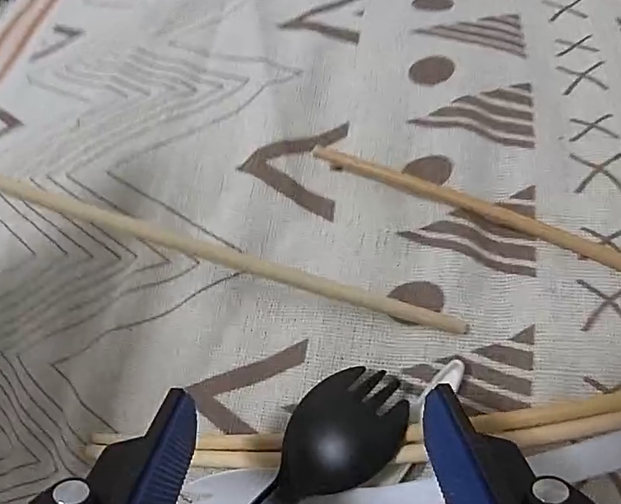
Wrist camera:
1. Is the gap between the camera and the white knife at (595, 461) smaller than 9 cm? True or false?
False.
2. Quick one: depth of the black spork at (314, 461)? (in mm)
Its depth is about 122 mm.
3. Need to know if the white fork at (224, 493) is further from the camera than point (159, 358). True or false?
False.
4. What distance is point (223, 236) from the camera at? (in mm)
The camera is 178 mm from point (223, 236).
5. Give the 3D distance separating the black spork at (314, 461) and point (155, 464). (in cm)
Approximately 5.0 cm.
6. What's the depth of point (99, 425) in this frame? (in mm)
Around 160 mm.
